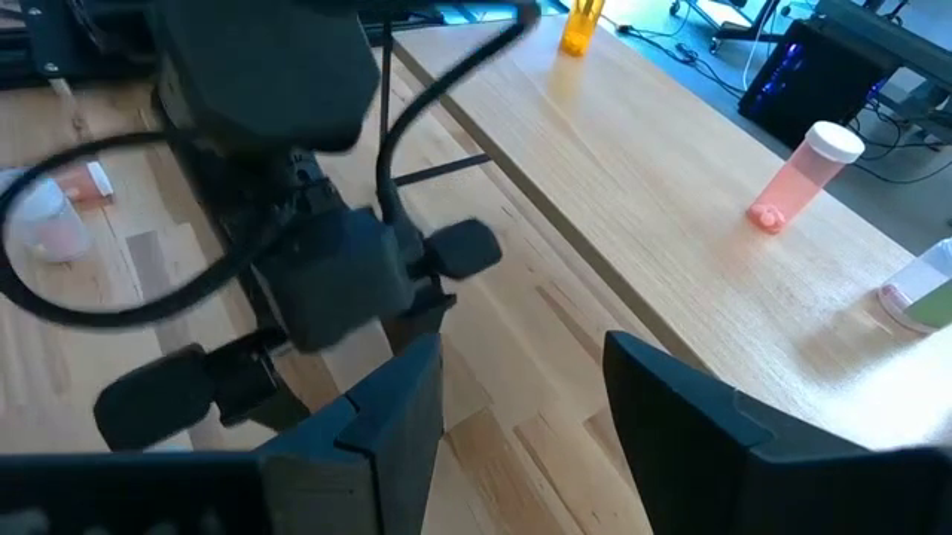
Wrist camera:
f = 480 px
After a horizontal flip of this photo, the orange bottle at pixel (573, 34) would be on which side of the gripper: left or right? left
To push the pink bottle at pixel (830, 147) away from the orange bottle at pixel (573, 34), should I put my hand on the left or right side of the pink bottle at pixel (830, 147), as seen from the camera? left
Which of the pink bottle at pixel (830, 147) or the orange bottle at pixel (573, 34) sits with a smaller gap to the image's upper border? the orange bottle
